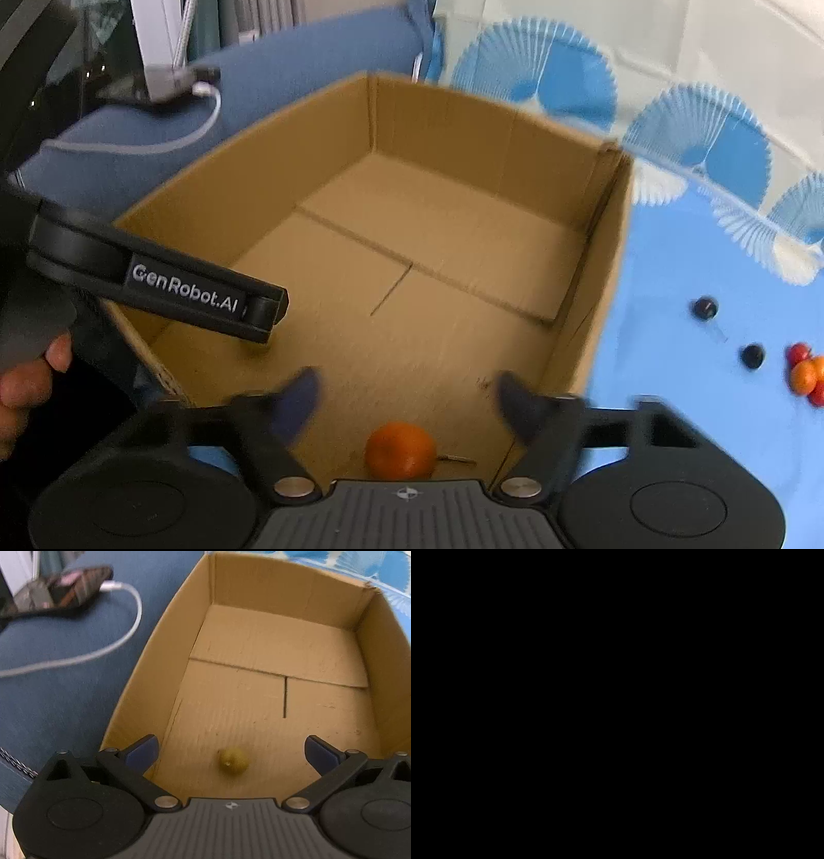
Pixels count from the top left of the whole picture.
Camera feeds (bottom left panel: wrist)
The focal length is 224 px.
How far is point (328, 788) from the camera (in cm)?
6.6
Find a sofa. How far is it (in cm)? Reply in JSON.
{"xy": [74, 686], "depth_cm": 14.9}
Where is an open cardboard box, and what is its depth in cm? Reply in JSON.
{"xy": [155, 644], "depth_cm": 19.5}
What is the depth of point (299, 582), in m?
0.318
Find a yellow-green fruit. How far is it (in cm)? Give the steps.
Pixel: (233, 762)
Opposite edges: (217, 762), (248, 762)
Apparent size = 248 - 217 = 31 px
True size ≈ 3.2 cm
Depth = focal length * true size / apparent size = 224 * 3.2 / 31 = 23.1 cm
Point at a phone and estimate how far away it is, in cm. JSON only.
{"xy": [56, 592], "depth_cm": 16.8}
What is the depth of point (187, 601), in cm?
26.1
